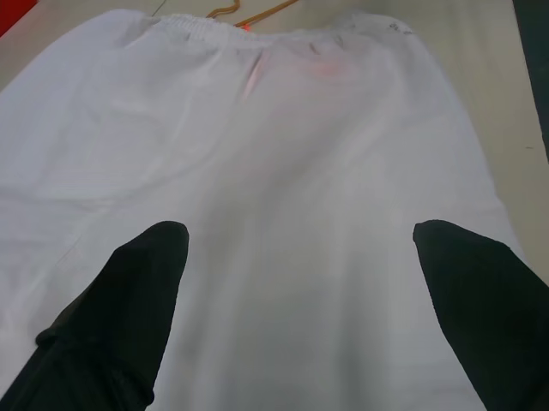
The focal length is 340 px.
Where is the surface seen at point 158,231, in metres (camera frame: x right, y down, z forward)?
(-0.030, 0.006, 0.087)

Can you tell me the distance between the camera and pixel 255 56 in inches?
10.60

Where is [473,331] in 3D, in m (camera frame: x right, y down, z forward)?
(0.044, 0.028, 0.074)

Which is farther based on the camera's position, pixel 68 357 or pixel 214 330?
pixel 214 330

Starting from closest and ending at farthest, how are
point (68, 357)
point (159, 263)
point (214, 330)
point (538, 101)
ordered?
point (68, 357)
point (159, 263)
point (214, 330)
point (538, 101)

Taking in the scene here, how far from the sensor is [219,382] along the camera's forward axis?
0.148 m

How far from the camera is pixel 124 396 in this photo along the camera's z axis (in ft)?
0.201

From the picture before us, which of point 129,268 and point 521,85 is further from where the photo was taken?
point 521,85

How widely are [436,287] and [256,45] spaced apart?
24.8 cm

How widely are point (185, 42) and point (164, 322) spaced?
26.6 centimetres

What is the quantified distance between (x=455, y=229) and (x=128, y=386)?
8.3cm

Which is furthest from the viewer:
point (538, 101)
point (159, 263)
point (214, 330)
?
point (538, 101)

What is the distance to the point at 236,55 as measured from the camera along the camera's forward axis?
27.1cm

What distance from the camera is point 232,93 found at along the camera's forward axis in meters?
0.250

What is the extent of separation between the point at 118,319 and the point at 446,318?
0.075 meters

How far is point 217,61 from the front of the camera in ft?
0.881

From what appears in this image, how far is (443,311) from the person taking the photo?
85mm

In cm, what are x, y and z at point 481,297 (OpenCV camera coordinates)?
(4.4, 2.0, 7.2)

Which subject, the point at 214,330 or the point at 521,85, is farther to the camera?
the point at 521,85

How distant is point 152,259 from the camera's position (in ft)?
0.245

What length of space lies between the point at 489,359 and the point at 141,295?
73 millimetres

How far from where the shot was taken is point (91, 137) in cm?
23.8

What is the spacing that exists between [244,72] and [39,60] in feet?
0.576
